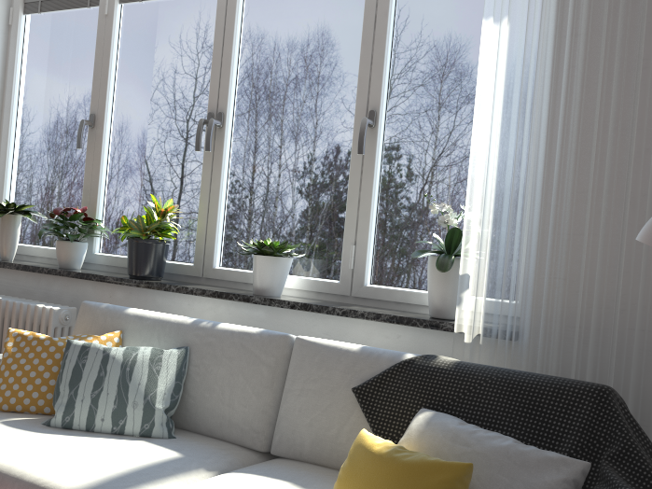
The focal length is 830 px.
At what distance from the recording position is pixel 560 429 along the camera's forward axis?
2309mm

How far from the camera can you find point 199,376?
2.91 m

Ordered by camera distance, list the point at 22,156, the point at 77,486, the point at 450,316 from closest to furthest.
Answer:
1. the point at 77,486
2. the point at 450,316
3. the point at 22,156

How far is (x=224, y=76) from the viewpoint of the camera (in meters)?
3.70

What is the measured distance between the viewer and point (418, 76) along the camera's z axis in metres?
3.27

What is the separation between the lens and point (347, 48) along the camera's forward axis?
343 cm

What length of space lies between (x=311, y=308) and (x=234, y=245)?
691mm

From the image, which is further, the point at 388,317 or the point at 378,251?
the point at 378,251

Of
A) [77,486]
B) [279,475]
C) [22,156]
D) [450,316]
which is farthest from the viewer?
[22,156]

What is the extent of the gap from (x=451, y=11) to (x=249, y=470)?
1.87m

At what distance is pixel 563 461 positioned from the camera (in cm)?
212

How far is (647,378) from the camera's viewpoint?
2483 mm

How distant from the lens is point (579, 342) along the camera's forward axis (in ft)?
8.56

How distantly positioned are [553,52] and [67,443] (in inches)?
78.1

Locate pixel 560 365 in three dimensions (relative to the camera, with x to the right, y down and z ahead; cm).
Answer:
(73, 38, 263)

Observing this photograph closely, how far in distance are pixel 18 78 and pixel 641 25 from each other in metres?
3.25

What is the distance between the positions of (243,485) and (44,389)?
99 centimetres

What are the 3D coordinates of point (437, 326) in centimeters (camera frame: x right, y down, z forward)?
(38, 28, 287)

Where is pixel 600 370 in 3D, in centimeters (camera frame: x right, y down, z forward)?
(83, 38, 255)

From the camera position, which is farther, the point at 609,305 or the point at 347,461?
the point at 609,305

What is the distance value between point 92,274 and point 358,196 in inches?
50.9

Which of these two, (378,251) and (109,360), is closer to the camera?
(109,360)

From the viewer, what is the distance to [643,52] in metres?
2.55
